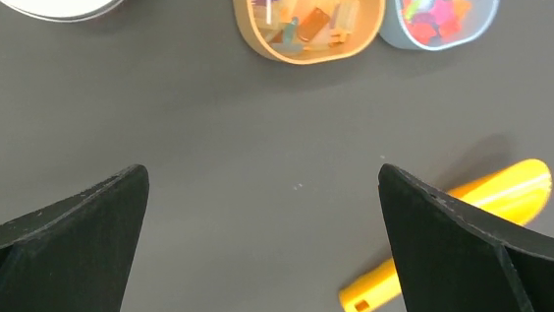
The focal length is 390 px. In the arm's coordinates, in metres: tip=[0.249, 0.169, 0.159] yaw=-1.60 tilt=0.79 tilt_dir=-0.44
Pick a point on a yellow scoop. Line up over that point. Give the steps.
Yellow scoop: at (514, 193)
Where the gripper would land: (190, 118)
Offset right in the image ≈ 0.281 m
Offset up in the image ≈ -0.076 m
Image right, in the arm's axes = (cos(yaw), sin(yaw)) = (cos(-1.60), sin(-1.60)) = (-0.029, -1.000)
Image up, in the arm's axes = (-sin(yaw), cos(yaw)) = (1.000, -0.029)
Move = offset right × image right + offset up × image up = 0.281 × (-0.029, -1.000) + (-0.076) × (1.000, -0.029) = (-0.084, -0.279) m
Target = tip + move = (0.249, 0.169) + (-0.084, -0.279) = (0.165, -0.110) m
Distance to move = √((-0.084)² + (-0.279)²) = 0.291 m
Lined up already (within 0.02 m)? 0.291 ≥ 0.02, so no
